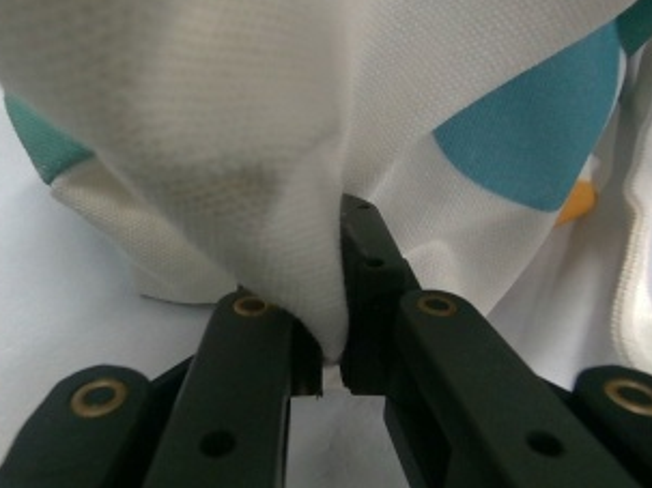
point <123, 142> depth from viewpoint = 5 centimetres.
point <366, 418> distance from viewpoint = 12 centimetres.
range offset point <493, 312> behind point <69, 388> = 7 centimetres.
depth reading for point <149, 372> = 12 centimetres.
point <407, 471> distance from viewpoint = 8 centimetres.
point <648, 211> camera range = 17 centimetres.
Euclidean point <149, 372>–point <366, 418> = 6 centimetres.
